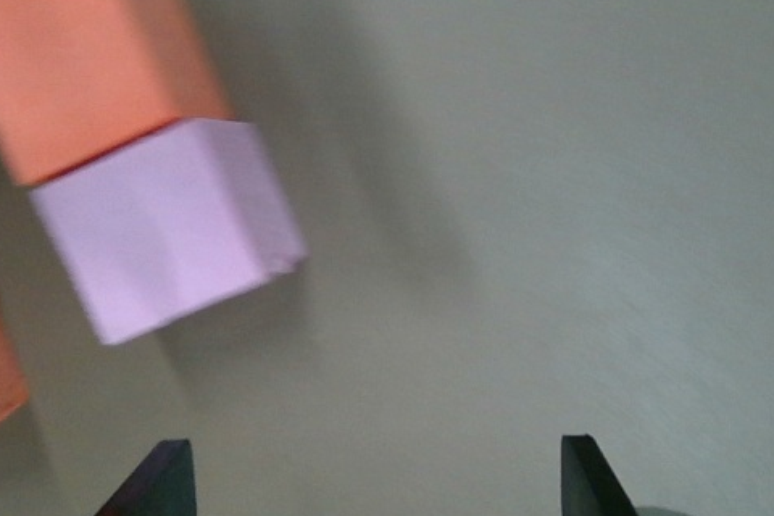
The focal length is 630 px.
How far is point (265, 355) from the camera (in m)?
0.274
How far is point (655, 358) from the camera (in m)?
0.269
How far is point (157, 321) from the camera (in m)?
0.211
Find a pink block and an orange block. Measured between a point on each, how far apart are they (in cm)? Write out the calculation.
Pink block: pixel (170, 226), depth ≈ 20.9 cm
Orange block: pixel (84, 54), depth ≈ 20.4 cm
Offset in the image plane ≈ 6.3 cm
Depth offset = 20.9 − 20.4 = 0.5 cm
Distance = √(offset in the image plane² + depth offset²) = √(6.3² + 0.5²) = 6.3 cm
